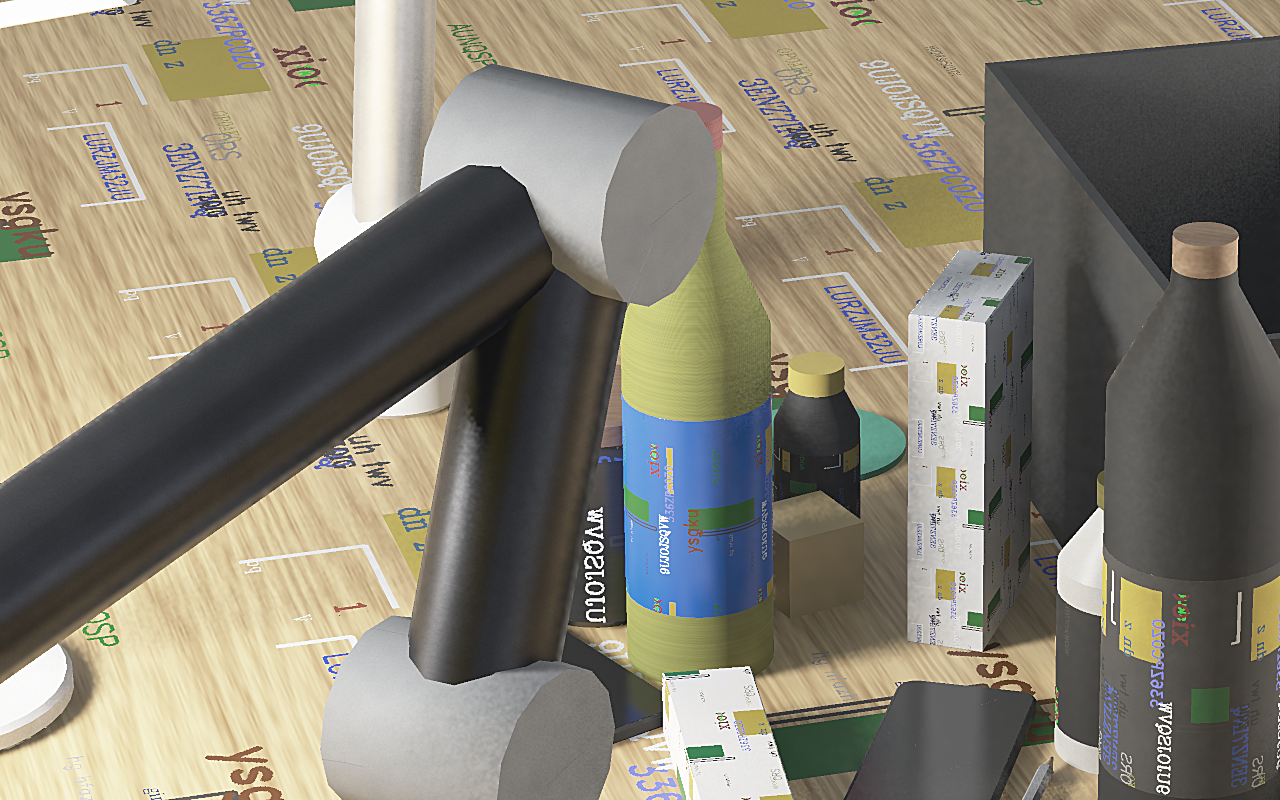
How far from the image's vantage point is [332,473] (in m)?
2.84

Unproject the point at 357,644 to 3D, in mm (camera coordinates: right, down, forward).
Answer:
(-125, 108, 2228)

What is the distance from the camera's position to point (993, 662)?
2.61 meters

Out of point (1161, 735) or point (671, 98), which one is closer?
point (1161, 735)

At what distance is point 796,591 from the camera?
2.66m

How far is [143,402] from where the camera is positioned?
6.942ft

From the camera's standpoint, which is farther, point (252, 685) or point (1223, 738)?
point (252, 685)

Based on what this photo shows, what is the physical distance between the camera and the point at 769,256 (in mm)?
3112

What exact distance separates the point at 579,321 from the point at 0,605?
0.933ft

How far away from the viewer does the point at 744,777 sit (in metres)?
2.43

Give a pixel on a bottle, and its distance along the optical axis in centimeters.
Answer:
(817, 433), 268.8 centimeters

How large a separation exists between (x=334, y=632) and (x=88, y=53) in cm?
90.8

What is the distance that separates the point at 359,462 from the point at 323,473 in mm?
24

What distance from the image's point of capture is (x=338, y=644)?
2645 mm

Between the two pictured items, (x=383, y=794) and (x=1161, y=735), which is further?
(x=1161, y=735)

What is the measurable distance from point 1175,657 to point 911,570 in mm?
277

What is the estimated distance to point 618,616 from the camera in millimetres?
2649

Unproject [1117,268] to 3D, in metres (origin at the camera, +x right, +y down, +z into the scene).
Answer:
(0.243, -0.067, 2.570)
